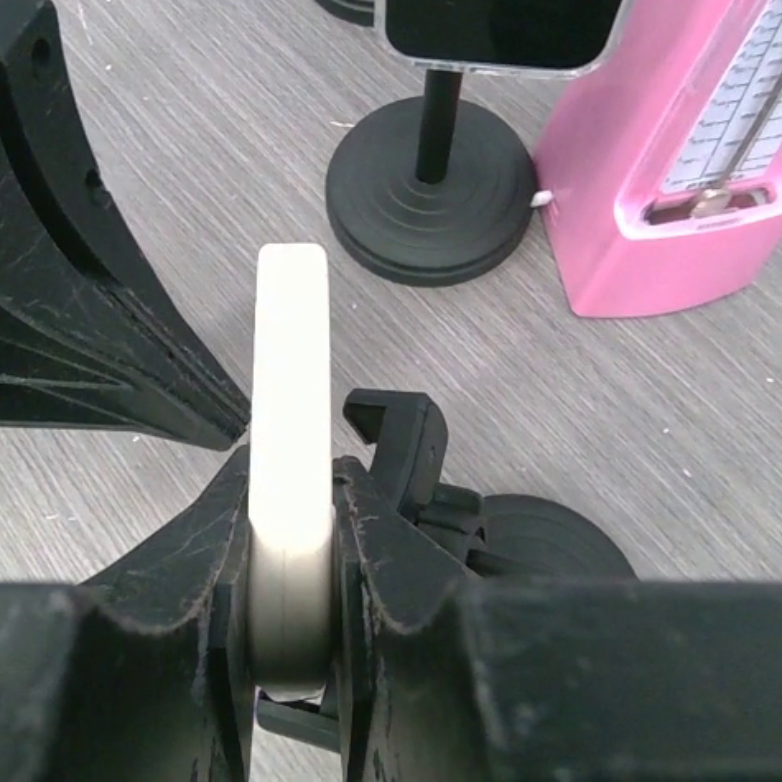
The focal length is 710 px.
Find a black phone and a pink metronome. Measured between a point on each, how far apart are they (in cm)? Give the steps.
Black phone: at (532, 32), depth ~ 22.0 cm
Pink metronome: at (688, 135), depth ~ 27.2 cm
Gap across the image ~ 7.8 cm
Depth gap = 27.2 - 22.0 = 5.2 cm
Distance = sqrt(gap across the image**2 + depth gap**2) = sqrt(7.8**2 + 5.2**2) = 9.4 cm
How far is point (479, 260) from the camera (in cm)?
36.4
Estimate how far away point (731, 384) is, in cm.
34.4
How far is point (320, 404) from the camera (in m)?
0.109
